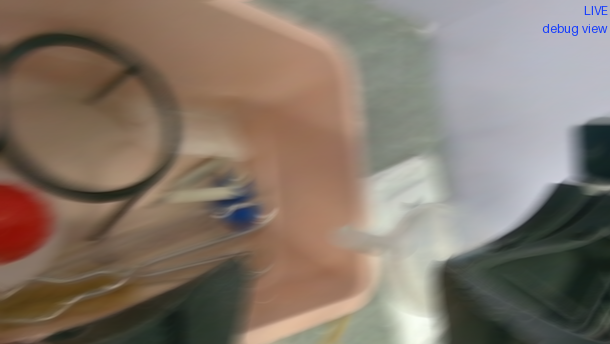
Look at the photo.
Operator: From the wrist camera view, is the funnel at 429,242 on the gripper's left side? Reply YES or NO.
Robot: NO
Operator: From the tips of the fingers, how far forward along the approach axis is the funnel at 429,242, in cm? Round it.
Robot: Still 4 cm.
